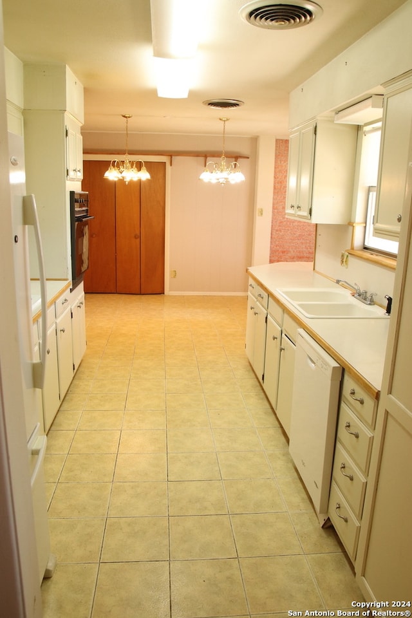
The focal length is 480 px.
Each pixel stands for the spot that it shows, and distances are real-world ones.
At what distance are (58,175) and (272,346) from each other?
7.12ft

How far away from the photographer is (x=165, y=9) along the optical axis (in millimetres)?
2252

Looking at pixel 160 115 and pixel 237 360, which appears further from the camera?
pixel 160 115

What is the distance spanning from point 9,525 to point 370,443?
130 cm

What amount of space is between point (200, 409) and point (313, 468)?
1.42 meters

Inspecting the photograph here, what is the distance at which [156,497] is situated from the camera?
8.51 feet

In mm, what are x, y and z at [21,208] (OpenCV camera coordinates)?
(-634, -344, 1656)

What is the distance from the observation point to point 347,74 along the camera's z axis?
2986 mm

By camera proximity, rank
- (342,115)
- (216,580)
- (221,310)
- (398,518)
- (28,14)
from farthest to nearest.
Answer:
(221,310) → (342,115) → (28,14) → (216,580) → (398,518)

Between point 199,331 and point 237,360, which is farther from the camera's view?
point 199,331

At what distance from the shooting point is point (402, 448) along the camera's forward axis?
1606 mm

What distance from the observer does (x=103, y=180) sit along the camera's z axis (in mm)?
7320

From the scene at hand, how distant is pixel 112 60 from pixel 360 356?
106 inches

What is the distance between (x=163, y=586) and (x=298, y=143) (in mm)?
3443

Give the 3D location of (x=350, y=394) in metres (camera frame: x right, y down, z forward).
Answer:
(0.62, 0.37, 2.07)

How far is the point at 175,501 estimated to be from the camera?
2.57 metres

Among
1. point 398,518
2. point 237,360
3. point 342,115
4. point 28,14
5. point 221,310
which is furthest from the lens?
point 221,310

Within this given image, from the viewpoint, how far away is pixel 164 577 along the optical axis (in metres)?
2.05

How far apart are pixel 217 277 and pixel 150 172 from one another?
6.35 feet

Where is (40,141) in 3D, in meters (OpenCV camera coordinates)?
(-1.31, -1.32, 3.81)

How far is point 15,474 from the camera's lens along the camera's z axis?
1.30 m

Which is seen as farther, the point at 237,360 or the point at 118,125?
the point at 118,125

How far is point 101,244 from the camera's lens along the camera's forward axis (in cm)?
756
